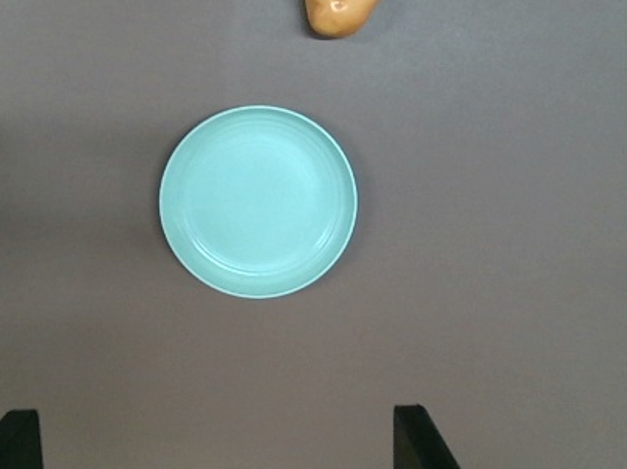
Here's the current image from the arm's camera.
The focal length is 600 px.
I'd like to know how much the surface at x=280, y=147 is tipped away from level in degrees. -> 2
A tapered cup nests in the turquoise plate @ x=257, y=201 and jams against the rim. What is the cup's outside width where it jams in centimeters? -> 18
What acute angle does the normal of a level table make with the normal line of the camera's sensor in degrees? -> 17
